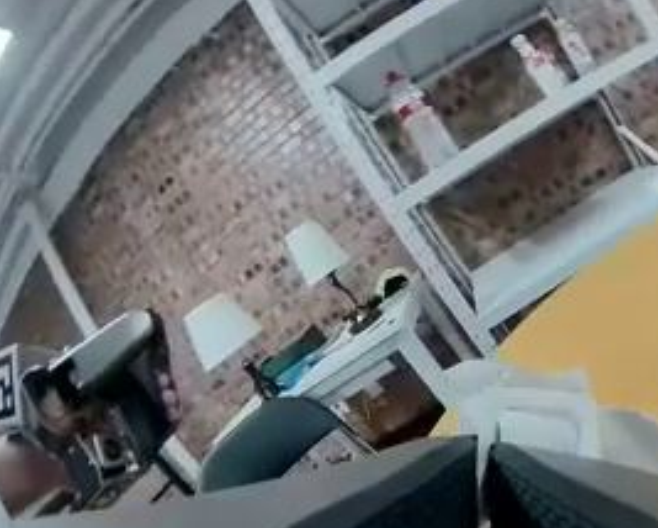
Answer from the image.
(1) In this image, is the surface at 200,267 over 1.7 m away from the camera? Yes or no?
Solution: yes
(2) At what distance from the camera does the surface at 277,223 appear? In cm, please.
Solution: It's about 195.8 cm away.
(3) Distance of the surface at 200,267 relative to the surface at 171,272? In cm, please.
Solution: ~23.0 cm
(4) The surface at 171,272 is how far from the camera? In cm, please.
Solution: Close to 230.4 cm.
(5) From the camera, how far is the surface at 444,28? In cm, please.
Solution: Close to 100.6 cm.
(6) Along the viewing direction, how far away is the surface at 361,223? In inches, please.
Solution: 70.1 in, roughly.
